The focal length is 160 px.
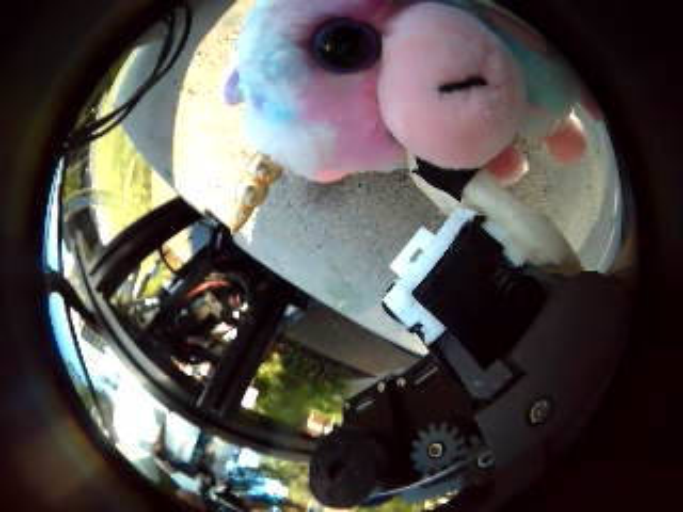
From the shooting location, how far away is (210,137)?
0.258 ft

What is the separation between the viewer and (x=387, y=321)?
0.16 meters

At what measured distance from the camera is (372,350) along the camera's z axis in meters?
1.29

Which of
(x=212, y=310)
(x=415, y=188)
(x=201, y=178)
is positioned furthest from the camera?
(x=212, y=310)

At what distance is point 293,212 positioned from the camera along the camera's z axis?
0.346 ft

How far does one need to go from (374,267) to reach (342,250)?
27mm

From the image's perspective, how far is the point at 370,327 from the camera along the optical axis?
18.2 cm

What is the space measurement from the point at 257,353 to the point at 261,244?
144 millimetres

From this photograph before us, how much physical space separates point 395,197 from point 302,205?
0.06 m

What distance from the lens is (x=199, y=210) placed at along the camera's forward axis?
0.12 metres

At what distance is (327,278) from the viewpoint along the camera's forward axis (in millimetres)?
140

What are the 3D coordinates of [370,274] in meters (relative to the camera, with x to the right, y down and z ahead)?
(0.023, 0.017, 0.125)

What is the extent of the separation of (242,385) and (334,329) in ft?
3.73

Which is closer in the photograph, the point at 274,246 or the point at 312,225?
the point at 312,225

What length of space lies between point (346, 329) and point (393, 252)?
3.880 ft

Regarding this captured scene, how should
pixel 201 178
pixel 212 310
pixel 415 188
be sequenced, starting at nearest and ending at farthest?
1. pixel 415 188
2. pixel 201 178
3. pixel 212 310

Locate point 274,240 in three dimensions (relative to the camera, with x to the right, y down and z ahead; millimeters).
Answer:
(-54, -10, 126)

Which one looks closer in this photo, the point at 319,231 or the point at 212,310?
the point at 319,231

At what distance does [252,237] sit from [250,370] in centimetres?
16.0

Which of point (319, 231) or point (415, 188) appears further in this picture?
point (319, 231)

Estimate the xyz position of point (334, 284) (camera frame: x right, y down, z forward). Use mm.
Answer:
(-6, 29, 144)

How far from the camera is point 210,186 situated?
0.11m

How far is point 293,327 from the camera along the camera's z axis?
51.63 inches
